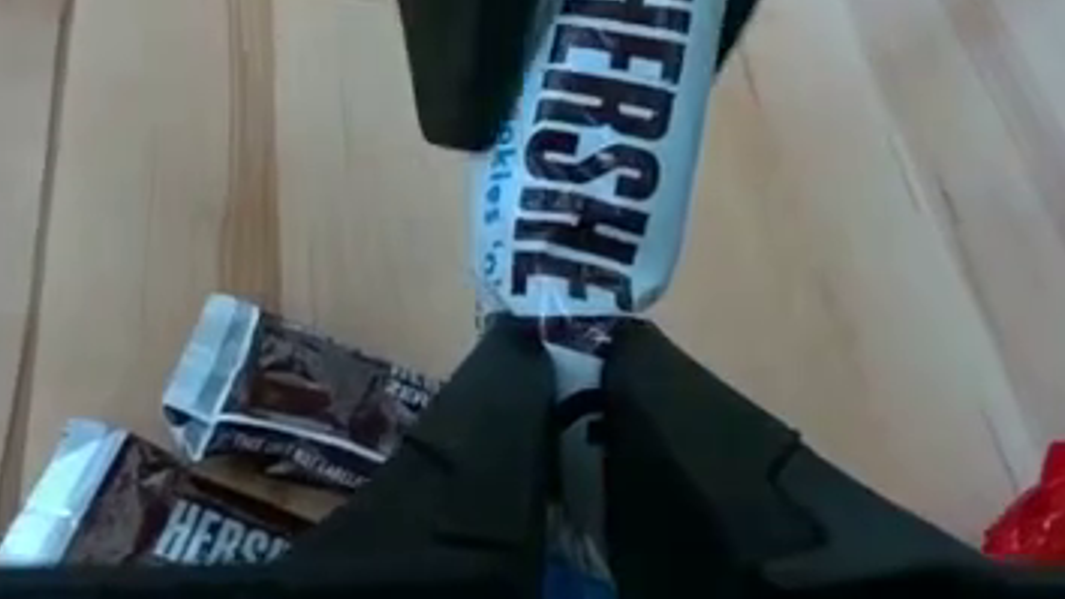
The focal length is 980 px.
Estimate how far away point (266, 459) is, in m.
0.165
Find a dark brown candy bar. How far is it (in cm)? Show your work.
Position in the image: (284, 401)
Edge pixels: (269, 470), (324, 337)
Apparent size = √((324 - 269)² + (470 - 337)²) = 144 px
Actual size ≈ 2.6 cm
Distance from the camera = focal length · actual size / apparent size = 980 · 2.6 / 144 = 17.7 cm
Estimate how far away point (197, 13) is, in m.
0.223
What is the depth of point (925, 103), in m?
0.291
